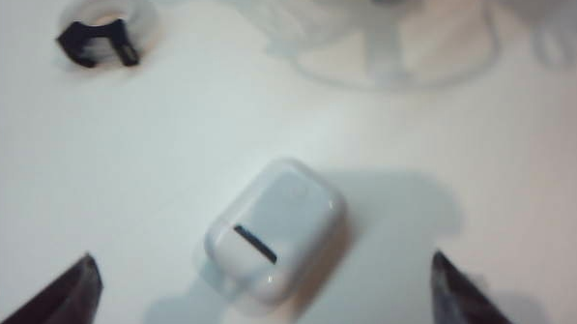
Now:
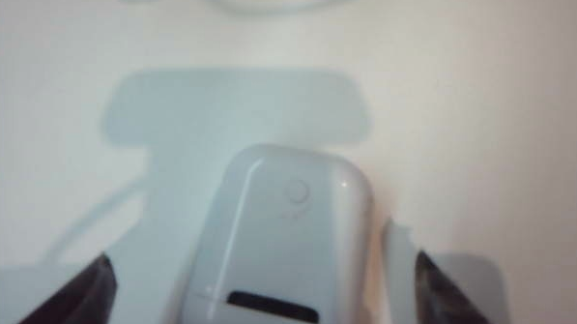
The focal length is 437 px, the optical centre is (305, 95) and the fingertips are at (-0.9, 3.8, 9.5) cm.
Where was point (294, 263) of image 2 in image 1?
[278, 226]
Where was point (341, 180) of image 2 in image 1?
[328, 197]
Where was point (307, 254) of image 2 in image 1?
[288, 225]
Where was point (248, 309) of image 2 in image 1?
[242, 237]
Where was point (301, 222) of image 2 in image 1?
[294, 207]
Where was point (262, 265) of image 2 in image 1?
[261, 219]
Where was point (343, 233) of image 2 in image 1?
[313, 224]
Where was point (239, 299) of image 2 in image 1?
[240, 230]
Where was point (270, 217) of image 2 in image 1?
[278, 197]
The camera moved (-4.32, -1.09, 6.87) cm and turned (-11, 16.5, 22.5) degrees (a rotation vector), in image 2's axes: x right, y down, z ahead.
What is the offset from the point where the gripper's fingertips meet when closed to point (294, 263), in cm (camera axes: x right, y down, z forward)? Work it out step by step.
In image 1: (278, 226)
Lens distortion: small
Corrected for the turn = (278, 226) rotated by (11, -16.5, -22.5) degrees = (190, 169)
Disparity in x = 190 - 294 = -104 px
Pixels from centre = 190 - 305 = -115 px
Depth = (focal length * move right - pixels from centre * move ahead) / disparity = (437 * (-4.32) - (-115) * 6.87) / (-104) = (-1887.84 - (-790.05)) / (-104) = -1097.79 / (-104) = 10.6 cm
Right of the camera = (x - centre x) * depth / focal length = (294 - 305) * 10.6 / 437 = -0.3 cm
Down from the camera = (y - centre y) * depth / focal length = (263 - 95) * 10.6 / 437 = 4.1 cm
From the fingertips = (right, down, depth) - fingertips = (-0.3, 4.1, 10.6) - (-0.9, 3.8, 9.5) = (0.6, 0.3, 1.1) cm
Between the fingers? maybe
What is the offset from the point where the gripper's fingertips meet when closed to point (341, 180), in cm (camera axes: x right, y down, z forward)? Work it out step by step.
In image 1: (328, 197)
Lens distortion: small
Corrected for the turn = (328, 197) rotated by (11, -16.5, -22.5) degrees = (225, 122)
Disparity in x = 225 - 341 = -116 px
Pixels from centre = 225 - 305 = -80 px
Depth = (focal length * move right - pixels from centre * move ahead) / disparity = (437 * (-4.32) - (-80) * 6.87) / (-116) = (-1887.84 - (-549.6)) / (-116) = -1338.24 / (-116) = 11.5 cm
Right of the camera = (x - centre x) * depth / focal length = (341 - 305) * 11.5 / 437 = 0.9 cm
Down from the camera = (y - centre y) * depth / focal length = (180 - 95) * 11.5 / 437 = 2.2 cm
From the fingertips = (right, down, depth) - fingertips = (0.9, 2.2, 11.5) - (-0.9, 3.8, 9.5) = (1.8, -1.6, 2.0) cm
Between the fingers? no
